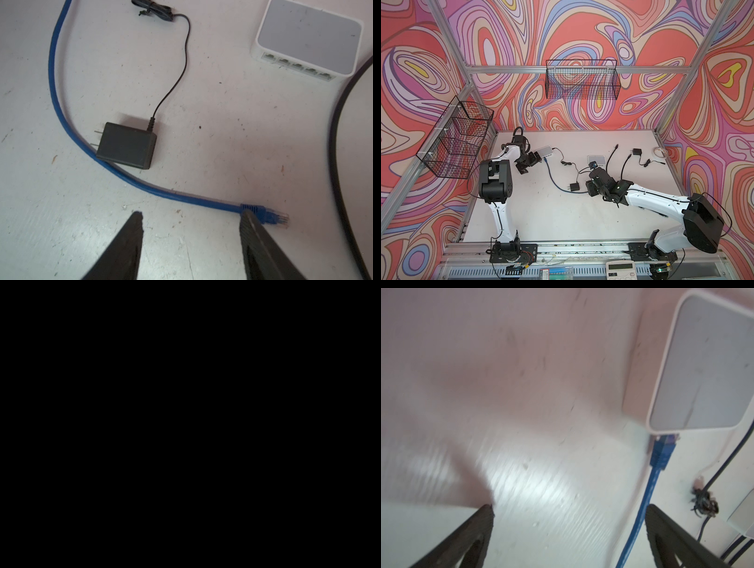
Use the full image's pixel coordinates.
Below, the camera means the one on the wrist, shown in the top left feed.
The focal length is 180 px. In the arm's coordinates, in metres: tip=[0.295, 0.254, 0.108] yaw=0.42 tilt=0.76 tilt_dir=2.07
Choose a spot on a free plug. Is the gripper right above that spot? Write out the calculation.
Free plug: pixel (272, 217)
Going straight down, the gripper lands at: (193, 198)
Error right in the picture: about 0.075 m
Error up in the picture: about -0.015 m
Picture right, in the arm's axes = (cos(yaw), sin(yaw)) = (cos(0.42), sin(0.42)) = (0.913, 0.408)
Picture up, in the arm's axes = (-sin(yaw), cos(yaw)) = (-0.408, 0.913)
Move = error right * picture right + error up * picture up = 0.075 * (0.913, 0.408) + (-0.015) * (-0.408, 0.913) = (0.075, 0.017) m
New position = tip + move = (0.295, 0.254) + (0.075, 0.017) = (0.370, 0.271) m
Distance to move = sqrt(0.075^2 + 0.017^2) = 0.077 m
Lined up (within 0.02 m)? 0.077 >= 0.02, so no
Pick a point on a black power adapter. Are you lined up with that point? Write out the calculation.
Black power adapter: pixel (126, 145)
Going straight down, the gripper lands at: (193, 198)
Error right in the picture: about -0.063 m
Error up in the picture: about 0.047 m
Picture right, in the arm's axes = (cos(yaw), sin(yaw)) = (cos(0.42), sin(0.42)) = (0.913, 0.408)
Picture up, in the arm's axes = (-sin(yaw), cos(yaw)) = (-0.408, 0.913)
Move = error right * picture right + error up * picture up = -0.063 * (0.913, 0.408) + 0.047 * (-0.408, 0.913) = (-0.077, 0.017) m
New position = tip + move = (0.295, 0.254) + (-0.077, 0.017) = (0.218, 0.271) m
Distance to move = sqrt((-0.077)^2 + 0.017^2) = 0.079 m
Lined up (within 0.02 m)? 0.079 >= 0.02, so no
